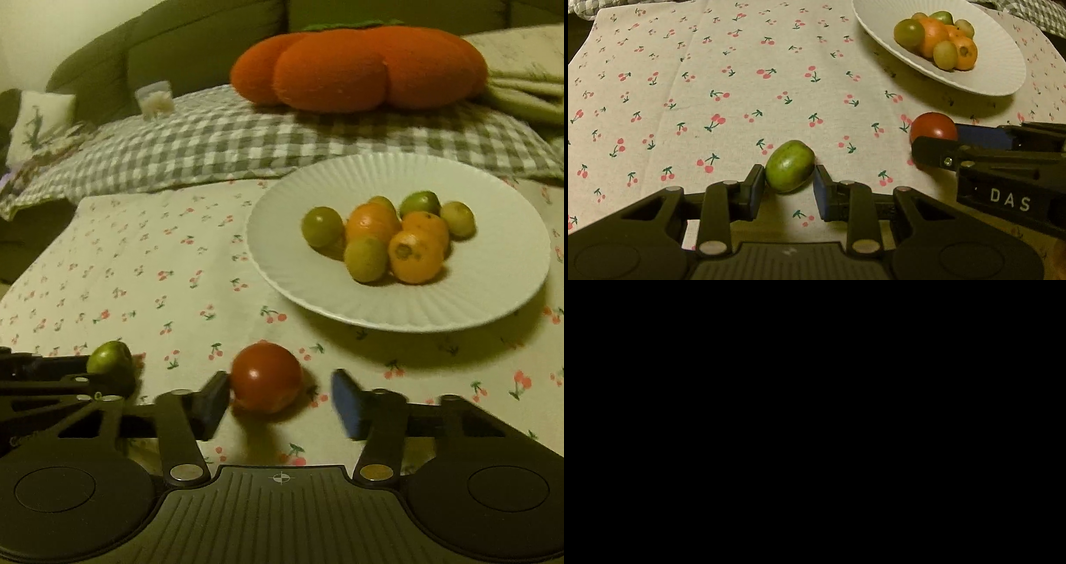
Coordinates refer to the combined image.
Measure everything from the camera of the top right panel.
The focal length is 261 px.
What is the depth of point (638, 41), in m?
0.268
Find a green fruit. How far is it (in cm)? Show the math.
Location: (790, 171)
Endpoints: (778, 147), (802, 186)
Size in the image = √((802 − 778)² + (186 − 147)²) = 46 px
Physical size ≈ 2.7 cm
Depth = focal length × physical size ÷ size in the image = 261 × 2.7 ÷ 46 = 15.3 cm
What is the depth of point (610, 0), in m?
0.307
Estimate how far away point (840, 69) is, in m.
0.229
